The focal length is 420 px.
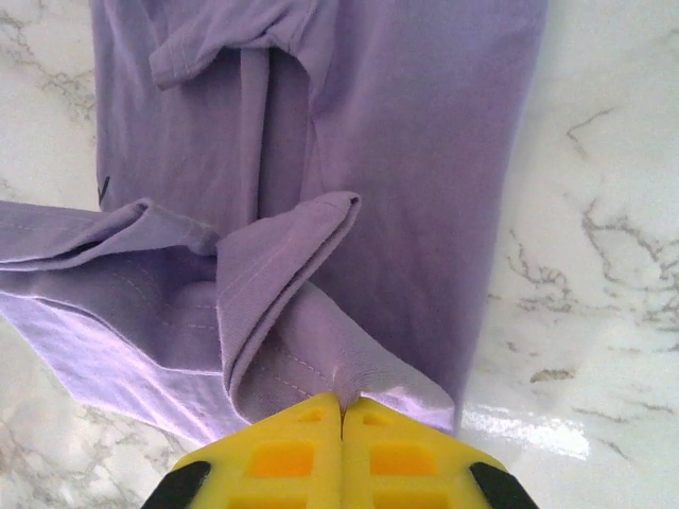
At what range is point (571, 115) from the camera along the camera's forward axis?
13.4 cm

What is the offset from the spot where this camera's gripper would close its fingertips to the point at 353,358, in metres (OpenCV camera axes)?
(0.003, -0.013, 0.002)

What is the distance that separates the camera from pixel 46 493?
13.61 inches

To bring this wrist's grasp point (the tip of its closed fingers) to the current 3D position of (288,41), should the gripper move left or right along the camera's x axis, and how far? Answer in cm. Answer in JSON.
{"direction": "left", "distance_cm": 1.9}

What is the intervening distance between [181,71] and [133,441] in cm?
23.6

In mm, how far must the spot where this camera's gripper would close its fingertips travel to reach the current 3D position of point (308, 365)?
16

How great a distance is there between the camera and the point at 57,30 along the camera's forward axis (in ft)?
0.742

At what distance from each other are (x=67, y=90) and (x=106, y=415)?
20.8cm

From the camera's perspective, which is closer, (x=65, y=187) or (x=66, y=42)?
(x=66, y=42)

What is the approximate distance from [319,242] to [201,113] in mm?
110

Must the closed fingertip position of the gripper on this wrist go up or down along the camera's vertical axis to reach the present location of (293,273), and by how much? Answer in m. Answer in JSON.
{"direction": "up", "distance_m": 0.032}

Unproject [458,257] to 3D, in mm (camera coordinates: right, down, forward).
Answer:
(44, 0, 154)

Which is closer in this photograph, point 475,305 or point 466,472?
point 466,472

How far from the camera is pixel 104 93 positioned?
8.24 inches

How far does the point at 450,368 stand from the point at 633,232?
0.261 ft

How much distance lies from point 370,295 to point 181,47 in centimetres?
12.9

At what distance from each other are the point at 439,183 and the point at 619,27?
2.72 inches

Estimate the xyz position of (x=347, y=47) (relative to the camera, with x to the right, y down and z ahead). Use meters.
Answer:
(0.003, -0.076, 0.150)

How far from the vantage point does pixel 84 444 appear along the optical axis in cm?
30.4

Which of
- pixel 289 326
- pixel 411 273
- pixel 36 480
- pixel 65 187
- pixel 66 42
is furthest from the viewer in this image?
pixel 36 480

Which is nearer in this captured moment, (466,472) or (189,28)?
(466,472)

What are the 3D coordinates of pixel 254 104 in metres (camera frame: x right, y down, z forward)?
(-0.035, -0.062, 0.169)

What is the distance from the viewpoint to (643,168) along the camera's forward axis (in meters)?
0.129

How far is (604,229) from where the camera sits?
0.137 metres

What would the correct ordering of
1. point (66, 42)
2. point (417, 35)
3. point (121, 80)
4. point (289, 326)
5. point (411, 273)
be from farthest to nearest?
point (66, 42)
point (121, 80)
point (411, 273)
point (417, 35)
point (289, 326)

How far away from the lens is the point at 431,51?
14.0 cm

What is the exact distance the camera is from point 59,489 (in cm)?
33.4
